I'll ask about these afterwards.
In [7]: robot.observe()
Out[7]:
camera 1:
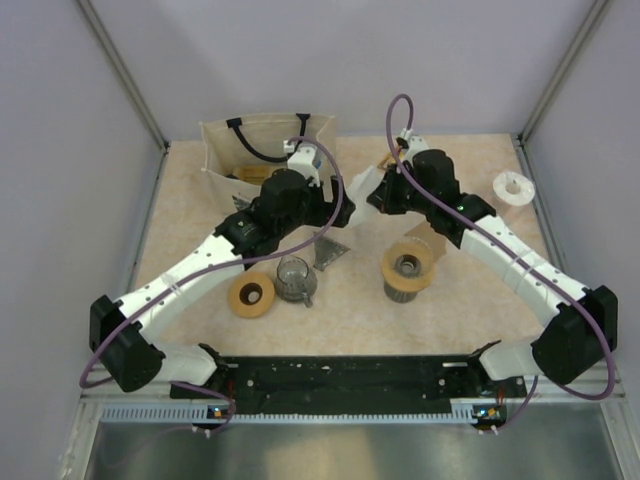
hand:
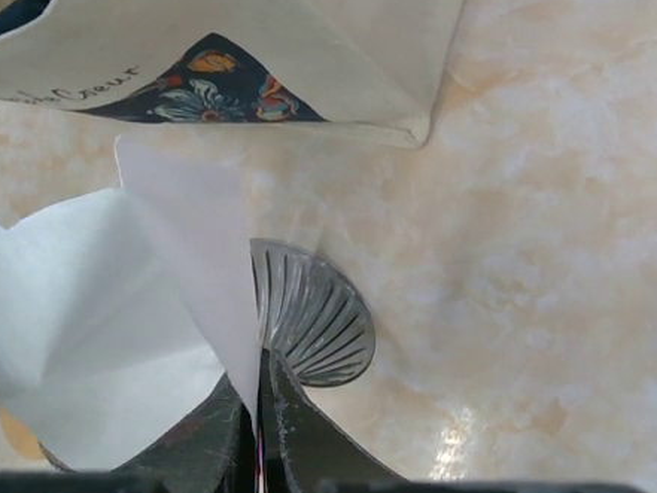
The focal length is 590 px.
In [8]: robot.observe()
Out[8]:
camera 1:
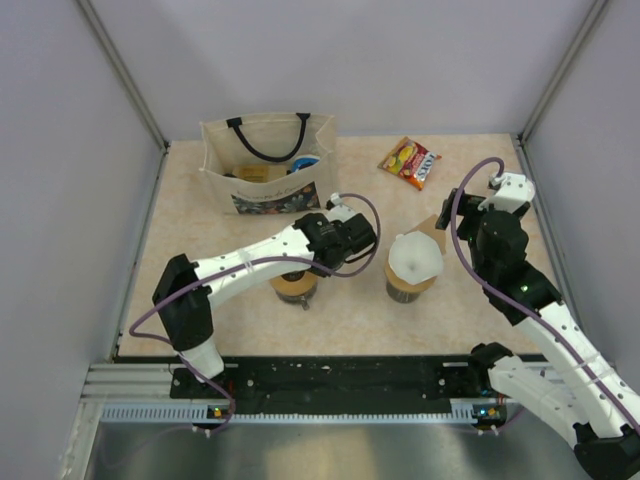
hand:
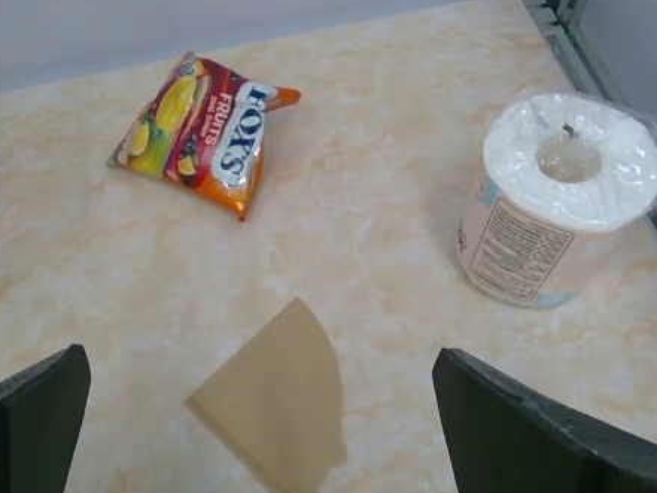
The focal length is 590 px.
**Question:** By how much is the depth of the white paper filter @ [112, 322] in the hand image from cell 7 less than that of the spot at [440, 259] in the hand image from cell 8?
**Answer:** 321 mm

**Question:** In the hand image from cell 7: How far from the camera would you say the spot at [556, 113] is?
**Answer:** 359 mm

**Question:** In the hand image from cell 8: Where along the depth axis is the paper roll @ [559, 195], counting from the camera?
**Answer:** 361 mm

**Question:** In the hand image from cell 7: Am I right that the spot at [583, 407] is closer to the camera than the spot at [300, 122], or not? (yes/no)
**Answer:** Yes

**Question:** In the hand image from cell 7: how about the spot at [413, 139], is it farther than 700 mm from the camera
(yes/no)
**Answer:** No

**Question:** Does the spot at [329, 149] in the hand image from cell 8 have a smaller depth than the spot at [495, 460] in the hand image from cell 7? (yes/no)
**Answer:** No

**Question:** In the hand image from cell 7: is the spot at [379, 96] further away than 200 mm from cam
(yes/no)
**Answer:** Yes

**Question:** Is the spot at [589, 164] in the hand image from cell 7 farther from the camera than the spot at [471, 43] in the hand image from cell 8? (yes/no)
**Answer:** No

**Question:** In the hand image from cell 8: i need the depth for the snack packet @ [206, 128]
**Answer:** 491 mm

